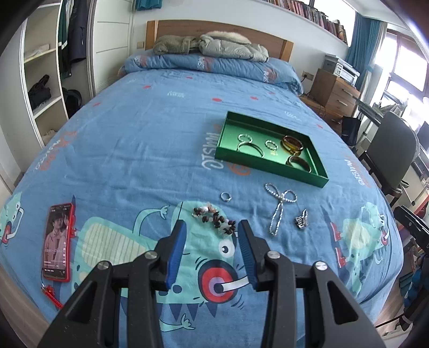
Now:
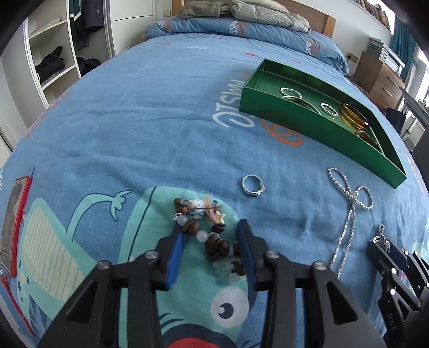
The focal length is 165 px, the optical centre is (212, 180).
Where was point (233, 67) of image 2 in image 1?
[206, 119]
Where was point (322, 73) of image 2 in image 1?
[275, 105]
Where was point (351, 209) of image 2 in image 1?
[280, 203]
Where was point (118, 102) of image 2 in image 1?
[138, 152]
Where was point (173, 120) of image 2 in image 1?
[181, 167]
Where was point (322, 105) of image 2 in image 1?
[266, 143]
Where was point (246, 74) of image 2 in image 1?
[215, 125]
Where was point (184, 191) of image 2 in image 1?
[196, 202]
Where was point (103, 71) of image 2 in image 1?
[103, 115]
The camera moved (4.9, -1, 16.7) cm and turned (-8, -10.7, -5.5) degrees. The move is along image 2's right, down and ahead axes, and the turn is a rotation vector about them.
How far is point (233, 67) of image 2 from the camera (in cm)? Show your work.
In image 1: (206, 119)
Lens distortion: too large to triangulate
Estimated depth ≈ 30.1 cm
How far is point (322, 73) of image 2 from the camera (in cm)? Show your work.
In image 1: (275, 105)
Lens distortion: too large to triangulate
Estimated depth ≈ 47.0 cm
